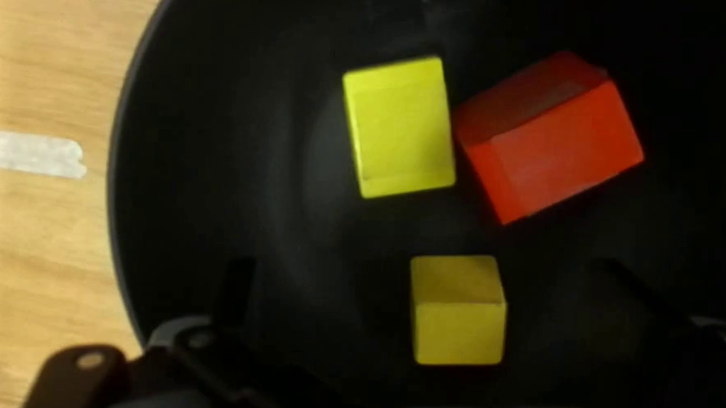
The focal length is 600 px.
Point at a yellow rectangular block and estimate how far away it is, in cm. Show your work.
Location: (402, 128)
Endpoints: (390, 64), (410, 192)
Span in pixels = sqrt((410 - 390)^2 + (192 - 64)^2) = 130 px
Real span ≈ 3.6 cm
Depth = focal length * real span / span in pixels = 600 * 3.6 / 130 = 16.6 cm
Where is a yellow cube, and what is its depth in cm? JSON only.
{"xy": [458, 313], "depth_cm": 18.0}
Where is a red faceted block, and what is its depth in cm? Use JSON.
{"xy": [548, 141], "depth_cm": 15.7}
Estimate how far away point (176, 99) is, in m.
0.149
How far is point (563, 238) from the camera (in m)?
0.196
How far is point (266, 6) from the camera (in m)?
0.156
